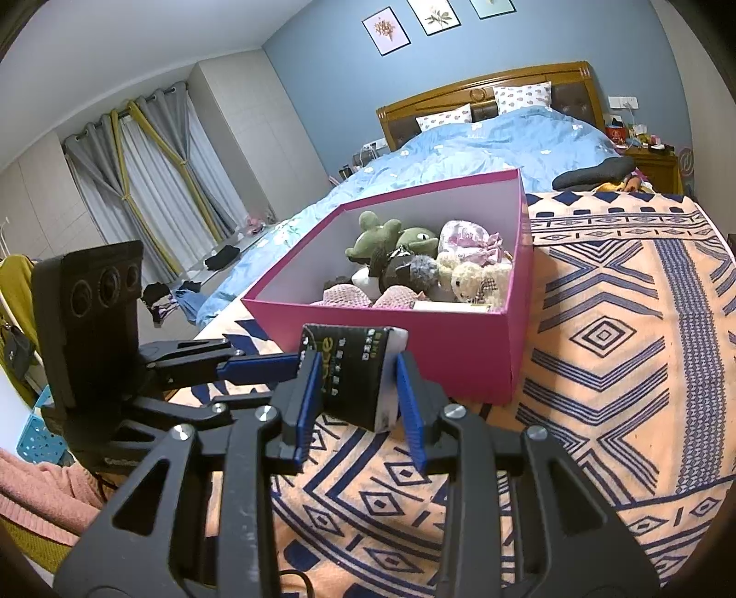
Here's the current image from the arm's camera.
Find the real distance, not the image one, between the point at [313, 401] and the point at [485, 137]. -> Around 158.0 cm, point to point.
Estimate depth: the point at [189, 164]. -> Depth: 213.3 cm.
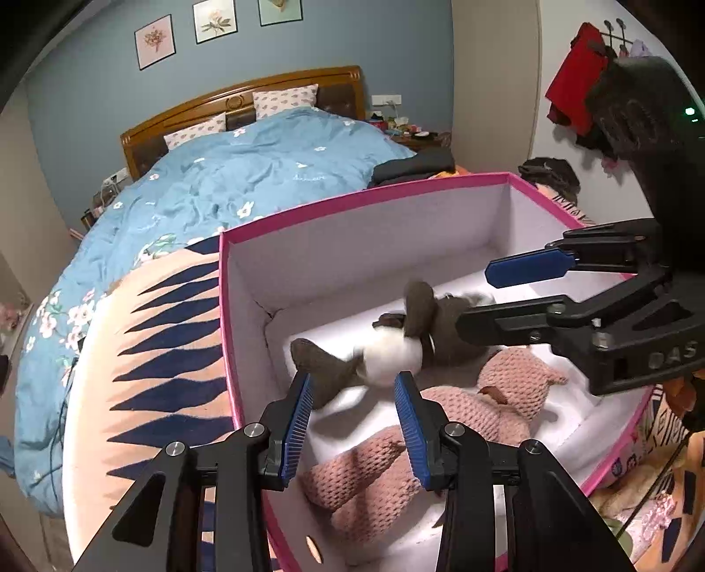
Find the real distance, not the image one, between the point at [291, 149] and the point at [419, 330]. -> Around 122.9 cm, point to point.
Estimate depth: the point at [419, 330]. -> Depth: 17.7 cm.
